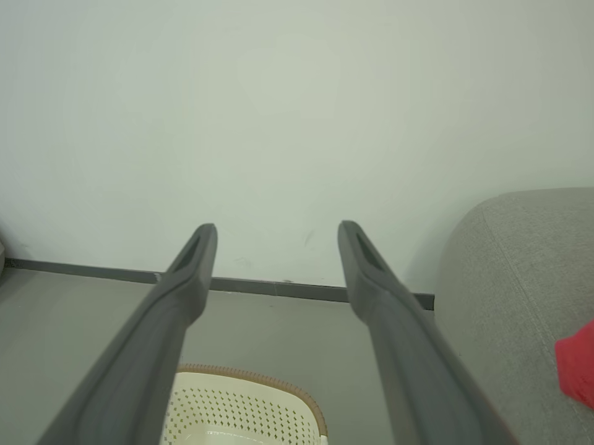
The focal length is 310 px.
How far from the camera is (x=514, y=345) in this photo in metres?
0.32

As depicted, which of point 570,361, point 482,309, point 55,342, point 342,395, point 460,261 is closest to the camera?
point 570,361

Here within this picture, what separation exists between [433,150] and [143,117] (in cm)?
55.2

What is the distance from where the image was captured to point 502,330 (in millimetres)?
337

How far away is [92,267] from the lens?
0.91 meters

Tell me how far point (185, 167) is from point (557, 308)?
0.63 metres

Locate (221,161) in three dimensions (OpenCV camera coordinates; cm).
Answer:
(-15.7, -12.7, 61.9)

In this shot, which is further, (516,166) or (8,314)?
(8,314)

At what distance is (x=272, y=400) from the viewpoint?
476mm

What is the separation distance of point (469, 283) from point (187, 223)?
0.59 meters

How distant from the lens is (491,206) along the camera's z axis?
46.3 cm

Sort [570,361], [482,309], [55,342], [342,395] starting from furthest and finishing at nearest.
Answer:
1. [55,342]
2. [342,395]
3. [482,309]
4. [570,361]

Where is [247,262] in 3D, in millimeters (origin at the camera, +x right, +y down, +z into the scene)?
(-126, 102, 773)

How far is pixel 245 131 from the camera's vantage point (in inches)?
22.46

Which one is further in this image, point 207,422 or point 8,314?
point 8,314

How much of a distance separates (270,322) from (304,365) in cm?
14.5

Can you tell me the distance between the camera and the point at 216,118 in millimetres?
567

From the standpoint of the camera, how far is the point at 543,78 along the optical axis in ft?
1.47

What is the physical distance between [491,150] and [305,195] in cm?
31.9

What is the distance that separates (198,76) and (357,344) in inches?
24.96

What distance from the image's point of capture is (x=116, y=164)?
674 mm

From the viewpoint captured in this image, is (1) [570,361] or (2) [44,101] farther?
(2) [44,101]

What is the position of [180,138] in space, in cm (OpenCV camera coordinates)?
(-23.9, -17.4, 60.5)
